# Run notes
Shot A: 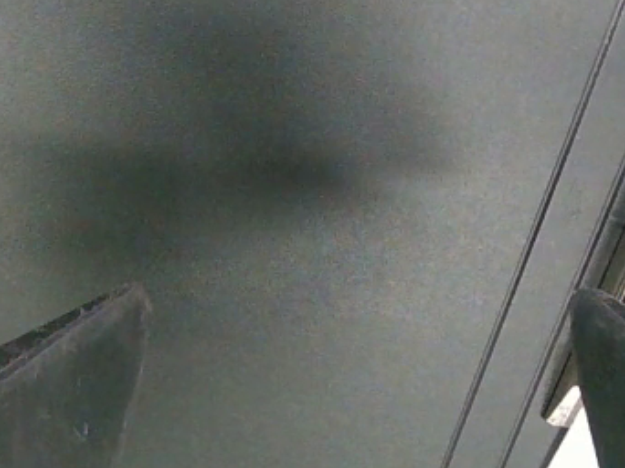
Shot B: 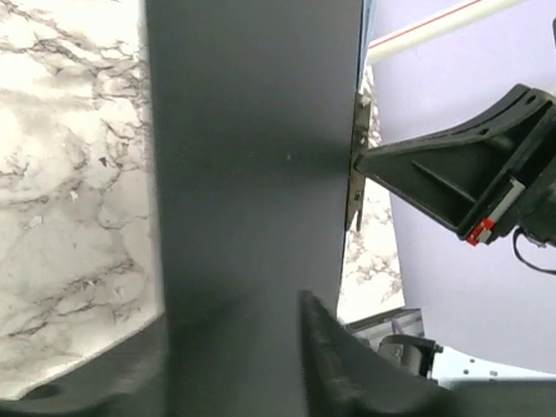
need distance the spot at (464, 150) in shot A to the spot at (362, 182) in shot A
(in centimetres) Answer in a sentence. The real-world distance between the spot at (464, 150) in shot A and the spot at (362, 182) in shot A is approximately 2.7 cm.
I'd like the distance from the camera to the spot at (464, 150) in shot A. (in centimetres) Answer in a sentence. The spot at (464, 150) in shot A lies at roughly 17.8 cm from the camera.
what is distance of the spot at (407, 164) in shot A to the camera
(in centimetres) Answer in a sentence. The depth of the spot at (407, 164) in shot A is 17.6 cm.
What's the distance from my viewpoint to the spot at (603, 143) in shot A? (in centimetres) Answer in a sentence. The range from the camera to the spot at (603, 143) in shot A is 18.3 cm.
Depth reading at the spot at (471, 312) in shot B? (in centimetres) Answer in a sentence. Measured from the camera, the spot at (471, 312) in shot B is 85.6 cm away.
